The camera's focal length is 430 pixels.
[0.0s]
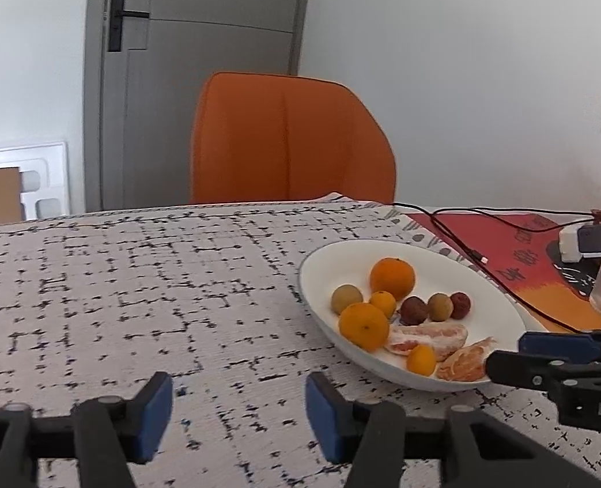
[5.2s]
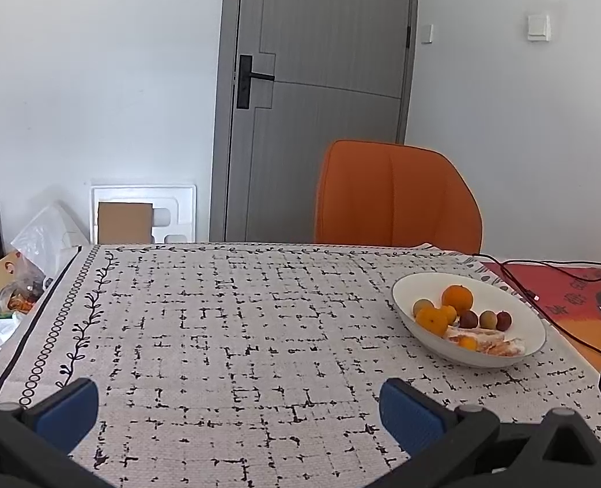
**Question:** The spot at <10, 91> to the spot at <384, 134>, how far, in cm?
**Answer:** 171.5 cm

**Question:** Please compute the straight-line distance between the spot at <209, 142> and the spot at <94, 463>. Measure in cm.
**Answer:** 167.3 cm

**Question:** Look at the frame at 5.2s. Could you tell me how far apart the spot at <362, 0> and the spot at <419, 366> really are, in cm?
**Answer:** 179.6 cm

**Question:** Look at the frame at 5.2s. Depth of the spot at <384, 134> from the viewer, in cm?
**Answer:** 197.9 cm

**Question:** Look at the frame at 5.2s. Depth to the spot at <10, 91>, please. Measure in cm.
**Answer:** 146.3 cm

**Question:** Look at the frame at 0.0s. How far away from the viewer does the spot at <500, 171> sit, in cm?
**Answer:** 100.5 cm

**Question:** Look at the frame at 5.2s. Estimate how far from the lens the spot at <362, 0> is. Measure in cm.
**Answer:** 172.3 cm

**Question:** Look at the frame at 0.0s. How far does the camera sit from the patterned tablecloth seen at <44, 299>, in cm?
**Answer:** 31.1 cm

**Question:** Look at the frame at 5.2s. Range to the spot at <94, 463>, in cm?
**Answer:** 25.2 cm

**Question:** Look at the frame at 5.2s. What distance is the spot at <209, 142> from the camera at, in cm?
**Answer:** 179.4 cm

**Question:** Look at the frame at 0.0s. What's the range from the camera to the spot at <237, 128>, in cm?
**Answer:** 76.2 cm

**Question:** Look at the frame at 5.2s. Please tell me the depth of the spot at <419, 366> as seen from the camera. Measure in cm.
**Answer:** 43.2 cm

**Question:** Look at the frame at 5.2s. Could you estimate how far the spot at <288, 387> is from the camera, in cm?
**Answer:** 37.7 cm

